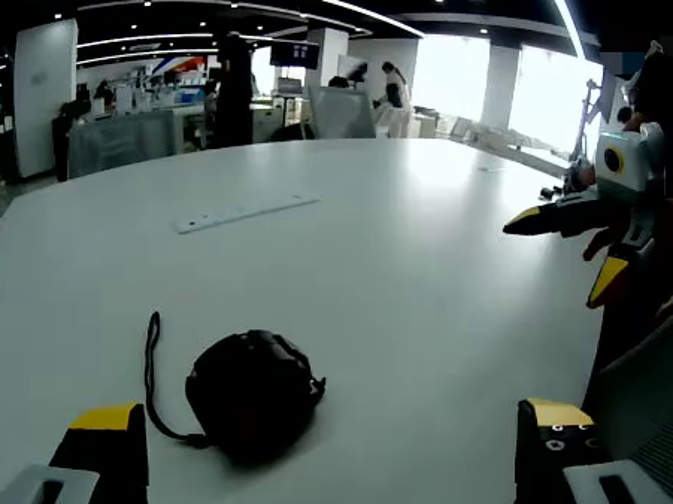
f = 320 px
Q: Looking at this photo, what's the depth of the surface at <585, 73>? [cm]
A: 323.1 cm
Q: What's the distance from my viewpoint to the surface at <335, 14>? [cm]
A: 510.1 cm
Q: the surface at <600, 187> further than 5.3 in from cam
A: yes
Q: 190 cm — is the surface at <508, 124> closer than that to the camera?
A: no
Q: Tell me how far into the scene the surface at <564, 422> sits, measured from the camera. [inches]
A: 2.7 in
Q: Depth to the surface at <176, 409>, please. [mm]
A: 216 mm
